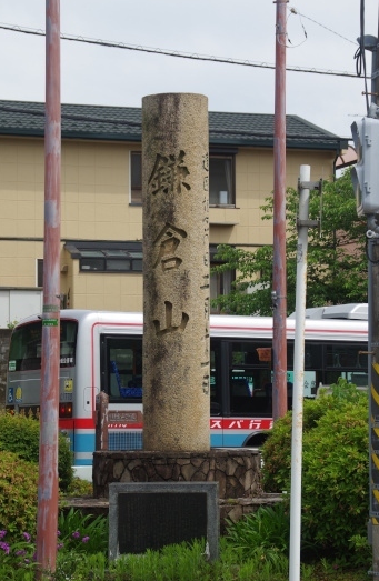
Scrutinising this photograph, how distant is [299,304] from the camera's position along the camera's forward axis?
26.5 feet

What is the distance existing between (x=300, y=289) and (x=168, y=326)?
15.9 feet

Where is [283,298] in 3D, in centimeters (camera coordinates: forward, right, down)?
(1997, 158, 13)

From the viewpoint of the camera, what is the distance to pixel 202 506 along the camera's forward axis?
11122 mm

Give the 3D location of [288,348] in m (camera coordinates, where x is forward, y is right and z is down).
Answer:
(22.84, 1.89, 1.10)

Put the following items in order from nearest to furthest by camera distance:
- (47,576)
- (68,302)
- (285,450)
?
(47,576), (285,450), (68,302)

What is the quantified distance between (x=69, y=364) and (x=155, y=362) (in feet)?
29.6

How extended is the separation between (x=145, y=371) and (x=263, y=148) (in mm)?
24337

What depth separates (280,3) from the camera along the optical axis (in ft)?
65.8

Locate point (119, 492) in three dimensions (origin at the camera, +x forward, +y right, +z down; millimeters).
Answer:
(11119, -651, 1880)

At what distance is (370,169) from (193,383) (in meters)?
4.59

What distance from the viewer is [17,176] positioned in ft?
115

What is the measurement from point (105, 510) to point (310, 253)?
17794 millimetres

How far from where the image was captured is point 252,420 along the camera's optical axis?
73.9 ft

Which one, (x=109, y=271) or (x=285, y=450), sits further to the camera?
(x=109, y=271)

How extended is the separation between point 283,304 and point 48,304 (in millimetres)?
9511

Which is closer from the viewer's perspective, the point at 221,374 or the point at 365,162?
the point at 365,162

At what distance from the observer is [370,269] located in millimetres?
9191

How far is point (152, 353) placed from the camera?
12800 mm

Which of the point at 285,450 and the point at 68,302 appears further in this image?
the point at 68,302

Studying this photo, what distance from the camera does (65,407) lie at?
21.4m

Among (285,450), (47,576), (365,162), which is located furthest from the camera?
(285,450)

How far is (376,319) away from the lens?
902 centimetres
